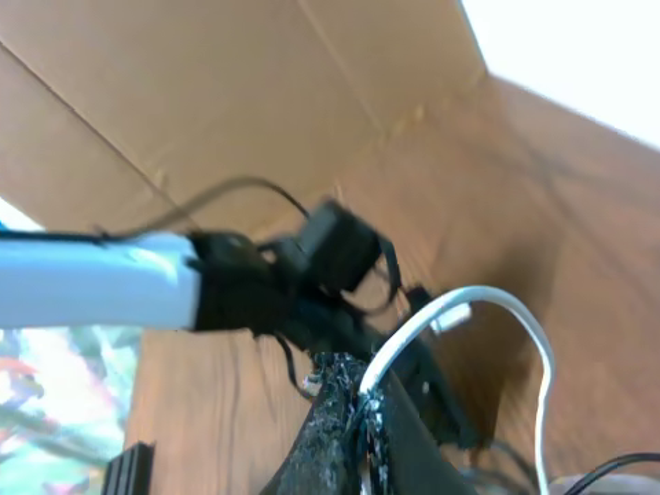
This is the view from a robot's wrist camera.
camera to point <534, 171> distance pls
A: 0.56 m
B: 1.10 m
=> A: 0.56 m
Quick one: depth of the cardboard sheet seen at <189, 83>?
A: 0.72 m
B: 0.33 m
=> A: 0.72 m
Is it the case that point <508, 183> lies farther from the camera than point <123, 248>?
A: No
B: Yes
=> B: Yes
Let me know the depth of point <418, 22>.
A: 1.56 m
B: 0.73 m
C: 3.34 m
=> B: 0.73 m
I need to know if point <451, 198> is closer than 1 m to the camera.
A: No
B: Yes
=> B: Yes
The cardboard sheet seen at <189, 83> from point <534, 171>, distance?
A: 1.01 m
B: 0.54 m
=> B: 0.54 m
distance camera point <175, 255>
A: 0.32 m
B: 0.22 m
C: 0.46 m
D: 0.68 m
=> A: 0.32 m
